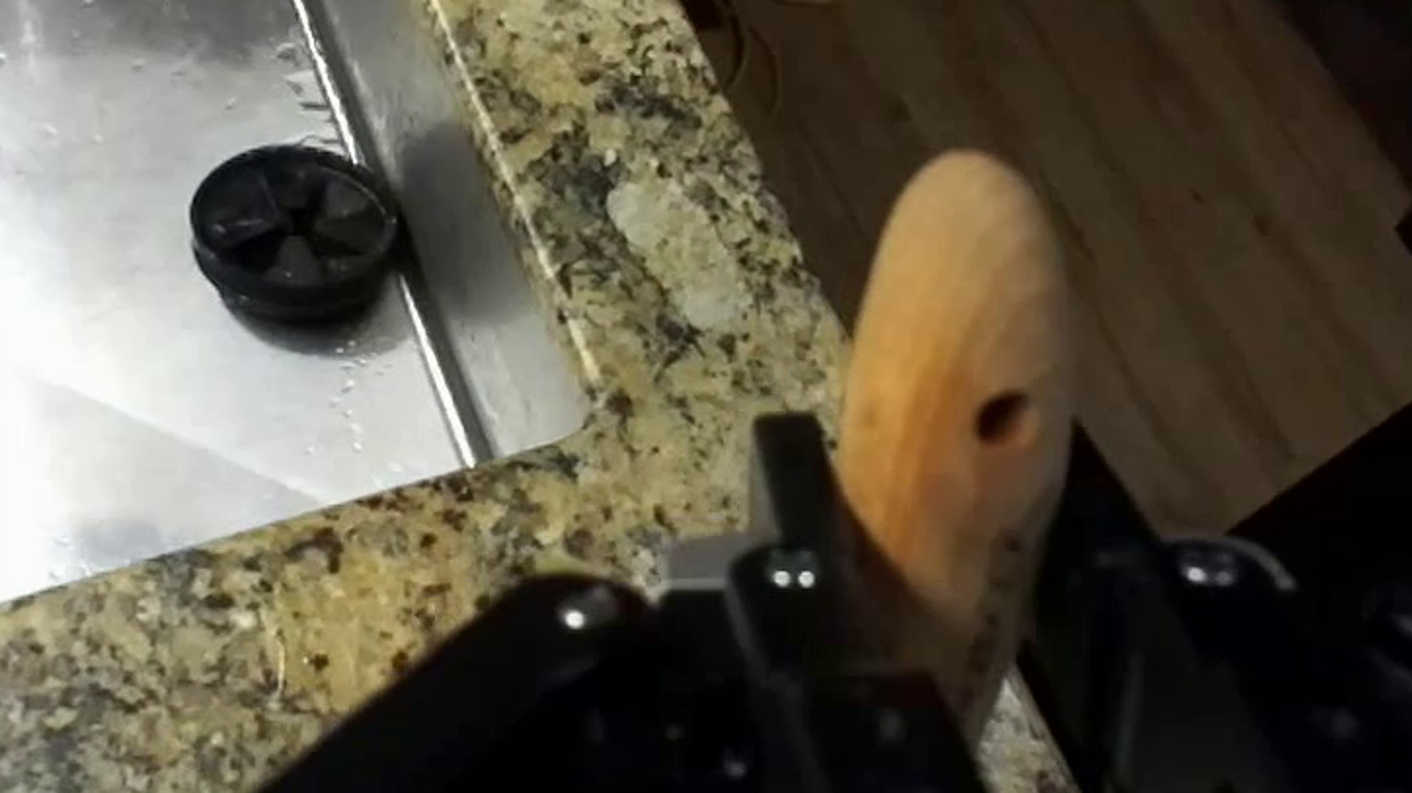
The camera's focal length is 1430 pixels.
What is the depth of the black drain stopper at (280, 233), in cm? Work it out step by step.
Actual size: about 8.4 cm
Edges: (192, 233), (398, 233)
Size in the image = 398 - 192 = 206 px
Depth = focal length * actual size / size in the image = 1430 * 8.4 / 206 = 58.3 cm
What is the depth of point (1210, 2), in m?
1.876
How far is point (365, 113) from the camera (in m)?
0.650
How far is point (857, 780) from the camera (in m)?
0.092
